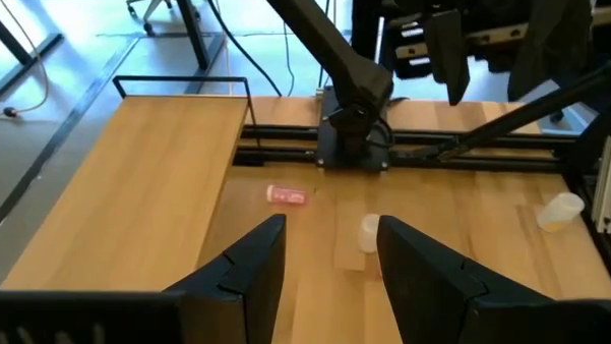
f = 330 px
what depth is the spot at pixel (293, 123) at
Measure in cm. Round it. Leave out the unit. 65
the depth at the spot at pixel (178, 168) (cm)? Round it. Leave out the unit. 41
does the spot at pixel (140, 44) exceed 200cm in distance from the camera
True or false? True.
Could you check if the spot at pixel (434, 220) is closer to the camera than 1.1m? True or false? True.
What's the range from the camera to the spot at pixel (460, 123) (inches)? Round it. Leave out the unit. 25
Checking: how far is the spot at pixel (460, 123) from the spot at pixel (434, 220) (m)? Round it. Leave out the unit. 0.23
